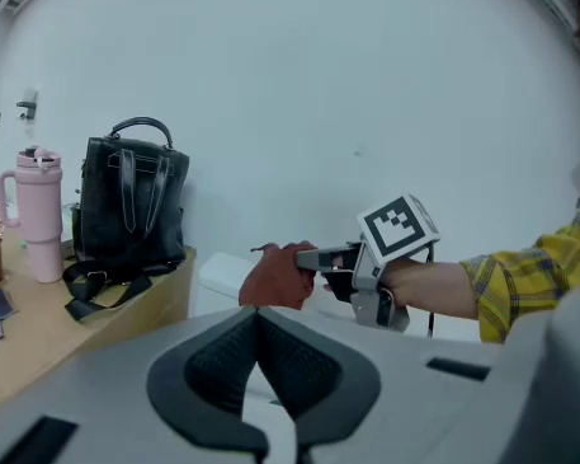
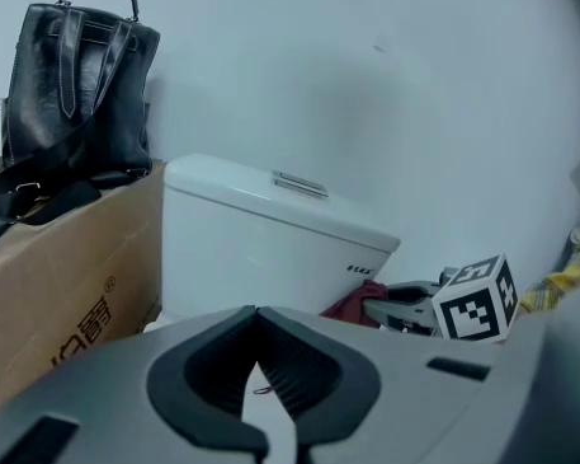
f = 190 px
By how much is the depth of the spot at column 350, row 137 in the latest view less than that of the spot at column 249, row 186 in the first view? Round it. 12 centimeters
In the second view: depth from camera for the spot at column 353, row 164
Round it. 43 centimeters
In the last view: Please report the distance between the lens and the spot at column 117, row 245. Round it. 27 centimeters
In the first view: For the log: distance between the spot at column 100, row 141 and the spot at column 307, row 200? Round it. 51 centimeters
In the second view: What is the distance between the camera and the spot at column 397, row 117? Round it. 38 centimeters
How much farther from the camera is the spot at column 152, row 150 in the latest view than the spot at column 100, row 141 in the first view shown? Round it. 13 centimeters
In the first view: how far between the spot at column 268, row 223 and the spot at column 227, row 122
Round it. 31 centimeters
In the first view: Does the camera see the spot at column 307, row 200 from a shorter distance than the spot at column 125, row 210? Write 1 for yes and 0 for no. 0
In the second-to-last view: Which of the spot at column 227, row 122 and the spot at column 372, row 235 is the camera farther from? the spot at column 227, row 122
